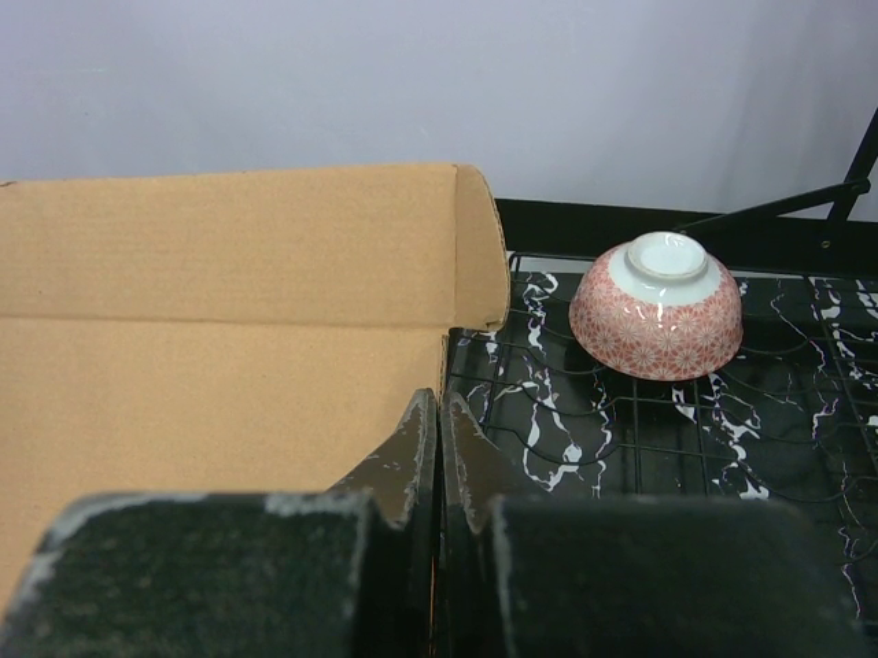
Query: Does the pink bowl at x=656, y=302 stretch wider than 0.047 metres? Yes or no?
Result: Yes
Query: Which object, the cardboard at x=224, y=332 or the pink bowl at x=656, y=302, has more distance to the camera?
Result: The pink bowl
